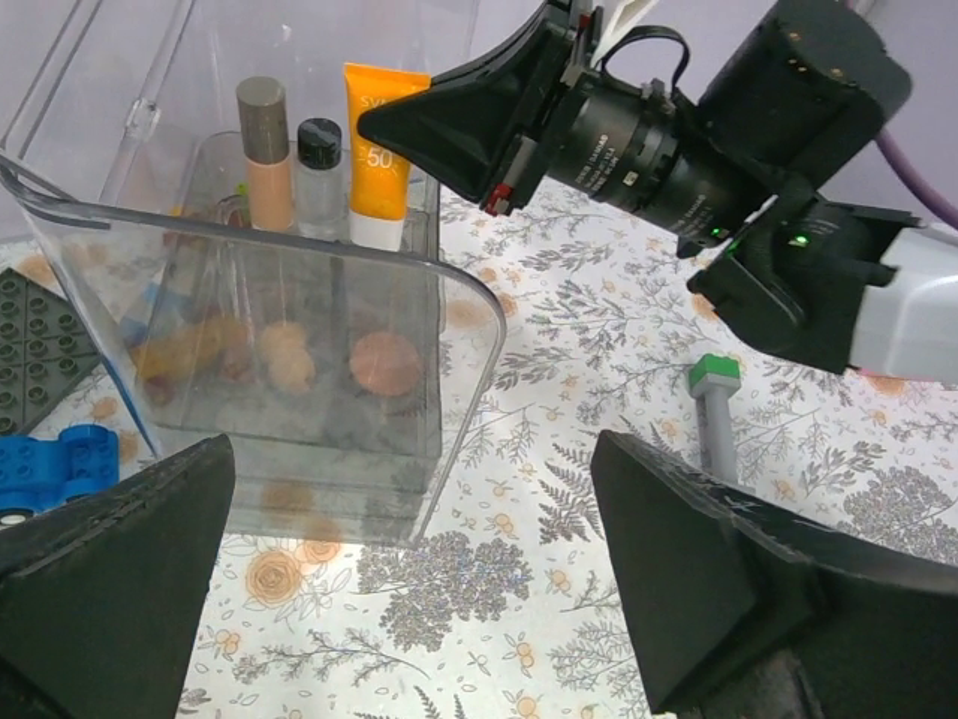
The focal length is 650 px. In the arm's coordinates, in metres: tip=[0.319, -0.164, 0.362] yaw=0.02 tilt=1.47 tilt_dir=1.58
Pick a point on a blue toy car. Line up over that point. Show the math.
Blue toy car: pixel (33, 472)
Where the gripper would land: (351, 679)
Offset right in the picture: about -0.231 m
Offset up in the picture: about 0.120 m
Picture right, in the arm's axes = (cos(yaw), sin(yaw)) = (cos(0.02), sin(0.02)) = (1.000, 0.020)
Picture up, in the arm's axes = (-sin(yaw), cos(yaw)) = (-0.020, 1.000)
Move = offset right * picture right + offset up * picture up = -0.231 * (1.000, 0.020) + 0.120 * (-0.020, 1.000) = (-0.233, 0.115) m
Target = tip + move = (0.319, -0.164) + (-0.233, 0.115) = (0.086, -0.049) m
Length of the move = sqrt((-0.233)^2 + 0.115^2) = 0.260 m
Lined up to begin with (within 0.02 m)? 0.260 >= 0.02, so no
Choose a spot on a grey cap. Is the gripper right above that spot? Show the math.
Grey cap: pixel (262, 96)
Where the gripper would land: (351, 679)
Offset right in the picture: about -0.083 m
Offset up in the picture: about 0.291 m
Picture right, in the arm's axes = (cos(yaw), sin(yaw)) = (cos(0.02), sin(0.02)) = (1.000, 0.020)
Picture up, in the arm's axes = (-sin(yaw), cos(yaw)) = (-0.020, 1.000)
Move = offset right * picture right + offset up * picture up = -0.083 * (1.000, 0.020) + 0.291 * (-0.020, 1.000) = (-0.089, 0.289) m
Target = tip + move = (0.319, -0.164) + (-0.089, 0.289) = (0.230, 0.125) m
Length of the move = sqrt((-0.089)^2 + 0.289^2) = 0.302 m
Lined up (within 0.02 m)? 0.302 >= 0.02, so no
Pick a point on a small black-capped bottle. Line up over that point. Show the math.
Small black-capped bottle: pixel (319, 138)
Where the gripper would land: (351, 679)
Offset right in the picture: about -0.049 m
Offset up in the picture: about 0.292 m
Picture right, in the arm's axes = (cos(yaw), sin(yaw)) = (cos(0.02), sin(0.02)) = (1.000, 0.020)
Picture up, in the arm's axes = (-sin(yaw), cos(yaw)) = (-0.020, 1.000)
Move = offset right * picture right + offset up * picture up = -0.049 * (1.000, 0.020) + 0.292 * (-0.020, 1.000) = (-0.055, 0.291) m
Target = tip + move = (0.319, -0.164) + (-0.055, 0.291) = (0.264, 0.127) m
Length of the move = sqrt((-0.055)^2 + 0.291^2) = 0.296 m
Lined up to begin with (within 0.02 m)? 0.296 >= 0.02, so no
